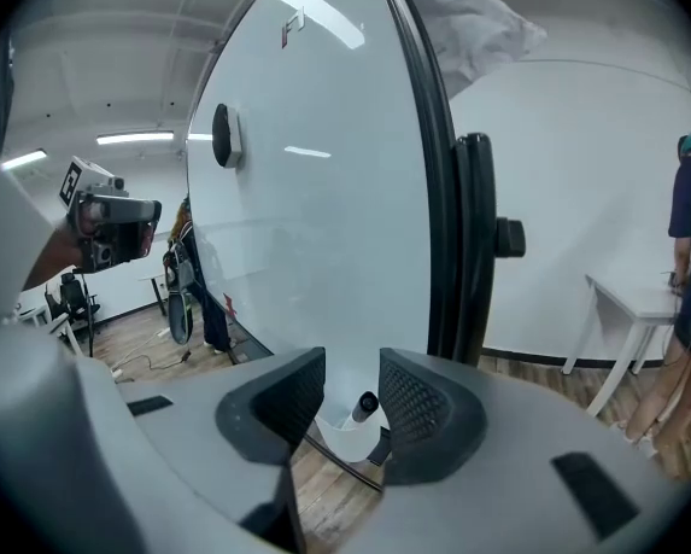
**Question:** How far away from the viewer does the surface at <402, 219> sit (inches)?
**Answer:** 4.9 inches

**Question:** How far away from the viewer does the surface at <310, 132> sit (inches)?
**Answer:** 5.9 inches

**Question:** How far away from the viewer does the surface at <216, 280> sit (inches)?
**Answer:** 25.3 inches

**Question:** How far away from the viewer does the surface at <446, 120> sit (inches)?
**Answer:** 3.1 inches

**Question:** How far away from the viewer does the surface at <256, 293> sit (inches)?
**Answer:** 14.0 inches

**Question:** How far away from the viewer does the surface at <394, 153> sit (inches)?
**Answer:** 4.3 inches

